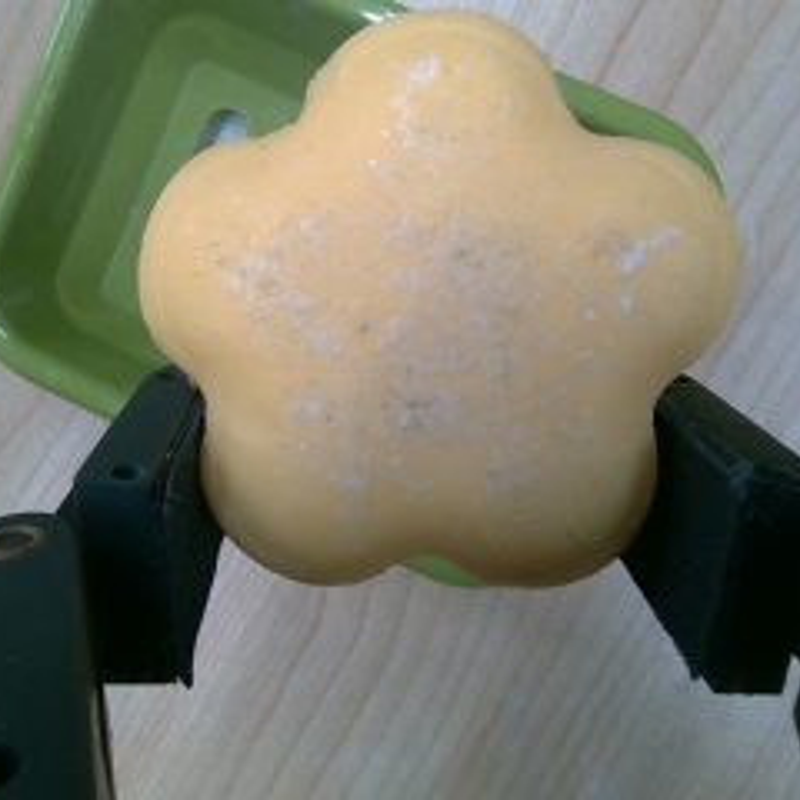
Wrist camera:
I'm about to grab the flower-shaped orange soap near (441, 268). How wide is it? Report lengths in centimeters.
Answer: 5.5 cm.
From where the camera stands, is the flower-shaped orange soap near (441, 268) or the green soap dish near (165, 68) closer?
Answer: The flower-shaped orange soap.
